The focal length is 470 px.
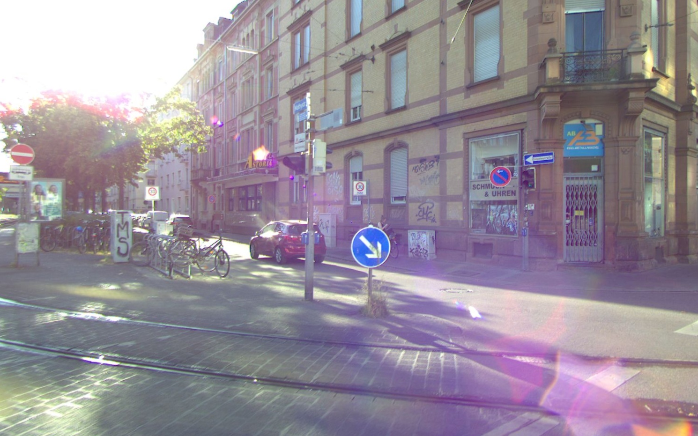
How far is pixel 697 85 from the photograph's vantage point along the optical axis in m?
15.1

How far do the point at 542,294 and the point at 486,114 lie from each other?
23.5 ft

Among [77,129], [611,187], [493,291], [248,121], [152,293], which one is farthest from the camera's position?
[248,121]

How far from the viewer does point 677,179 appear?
14811 millimetres

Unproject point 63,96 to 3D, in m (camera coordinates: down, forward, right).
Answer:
(-8.00, 31.12, -19.53)

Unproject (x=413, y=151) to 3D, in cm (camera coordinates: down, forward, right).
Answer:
(-246, 1795, 248)

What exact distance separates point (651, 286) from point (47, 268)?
1538 cm

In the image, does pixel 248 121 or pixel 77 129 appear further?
pixel 248 121

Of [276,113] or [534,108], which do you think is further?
[276,113]

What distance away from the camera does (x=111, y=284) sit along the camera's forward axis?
1001cm

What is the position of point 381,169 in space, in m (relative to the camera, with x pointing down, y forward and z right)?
(-1.99, 19.73, 1.34)

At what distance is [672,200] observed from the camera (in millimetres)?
14440

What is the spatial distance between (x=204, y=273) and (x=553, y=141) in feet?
33.9

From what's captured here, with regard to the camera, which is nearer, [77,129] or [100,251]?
[100,251]

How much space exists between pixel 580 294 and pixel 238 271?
28.7 ft

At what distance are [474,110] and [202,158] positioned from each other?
109 feet

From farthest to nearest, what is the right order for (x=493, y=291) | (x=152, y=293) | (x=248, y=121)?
1. (x=248, y=121)
2. (x=493, y=291)
3. (x=152, y=293)

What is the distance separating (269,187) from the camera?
3045 cm

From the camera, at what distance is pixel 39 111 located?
31571mm

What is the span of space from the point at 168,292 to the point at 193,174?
116 feet

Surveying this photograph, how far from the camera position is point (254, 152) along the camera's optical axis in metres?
31.5

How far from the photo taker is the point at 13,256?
16.2m

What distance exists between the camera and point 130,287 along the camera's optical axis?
9.73 meters
